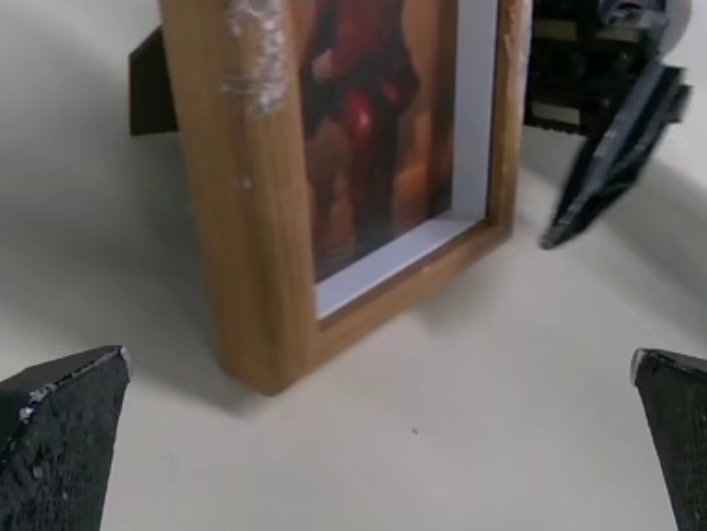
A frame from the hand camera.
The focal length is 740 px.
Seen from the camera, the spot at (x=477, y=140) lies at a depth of 23.3 centimeters.
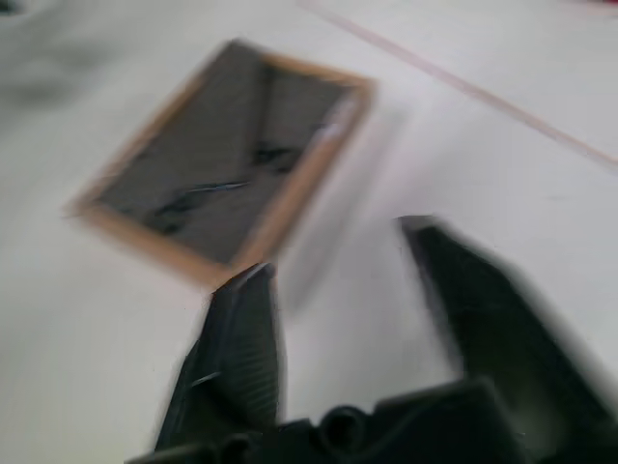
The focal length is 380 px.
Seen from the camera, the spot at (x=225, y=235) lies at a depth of 19.3 centimeters.
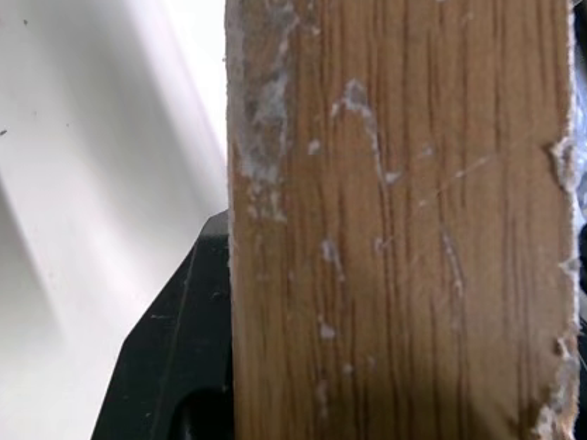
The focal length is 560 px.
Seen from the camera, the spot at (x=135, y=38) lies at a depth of 25.9 centimeters.
